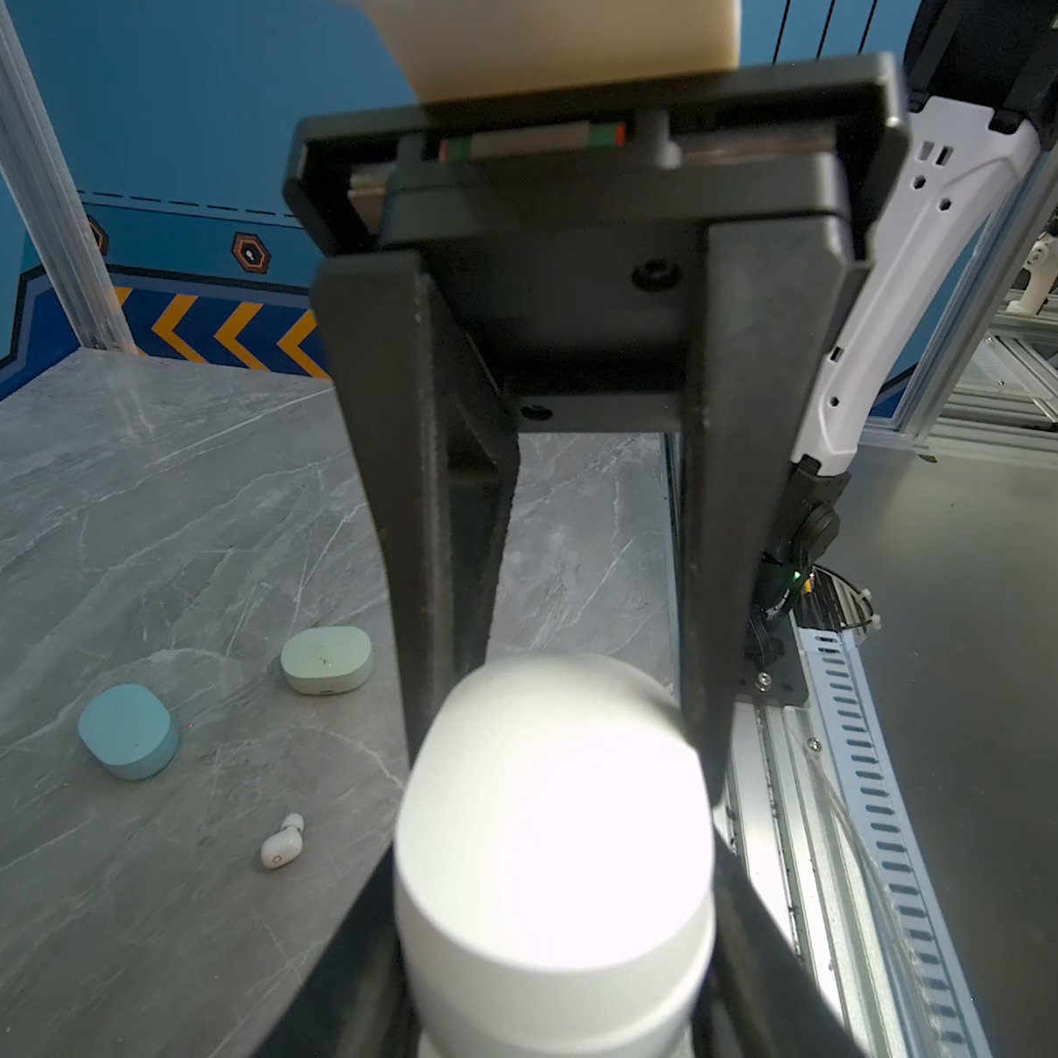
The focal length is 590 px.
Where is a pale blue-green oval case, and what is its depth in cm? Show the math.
Pixel: (126, 725)
Opposite edges: (99, 696), (160, 769)
Size in the image = √((160 - 99)² + (769 - 696)²) = 95 px
True size ≈ 6.2 cm
Depth = focal length · true size / size in the image = 590 · 6.2 / 95 = 38.5 cm
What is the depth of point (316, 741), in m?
0.390
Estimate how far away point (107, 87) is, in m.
0.606
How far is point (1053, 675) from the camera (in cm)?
48.1
